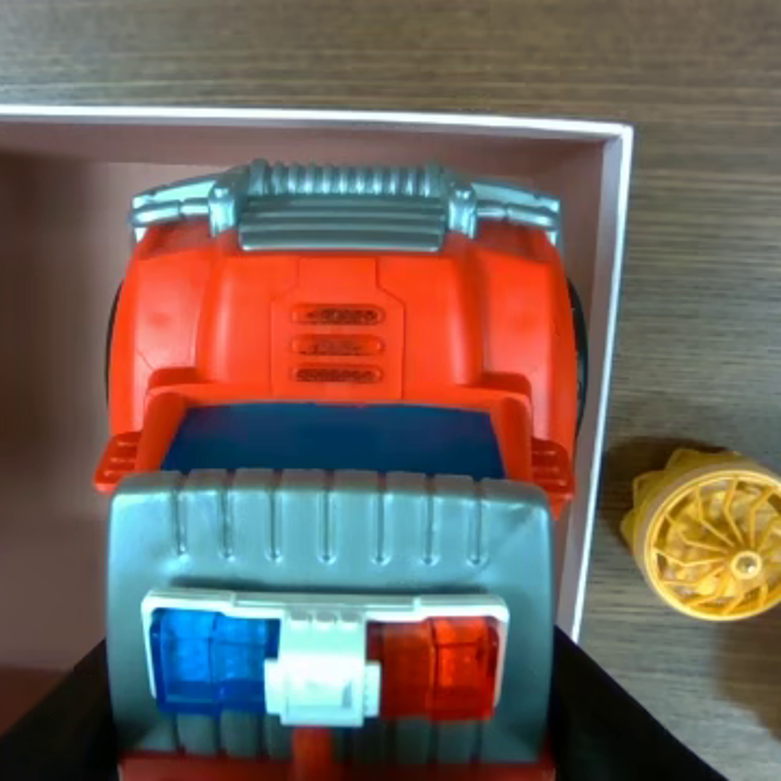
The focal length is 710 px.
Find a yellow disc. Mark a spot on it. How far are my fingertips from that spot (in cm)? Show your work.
Where the fingertips would meet: pixel (343, 646), depth: about 9.5 cm
Yellow disc: pixel (714, 528), depth: about 21.4 cm
Forward = object depth - fingertip depth = 21.4 - 9.5 = 11.9 cm
Right of the fingertips: about 11.3 cm
Down from the fingertips: about 0.8 cm
Total distance = sqrt(forward^2 + right^2 + down^2) = sqrt(11.9^2 + 11.3^2 + 0.8^2) = 16.4 cm
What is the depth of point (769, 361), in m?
0.23
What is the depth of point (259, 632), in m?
0.06
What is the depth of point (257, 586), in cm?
6.2
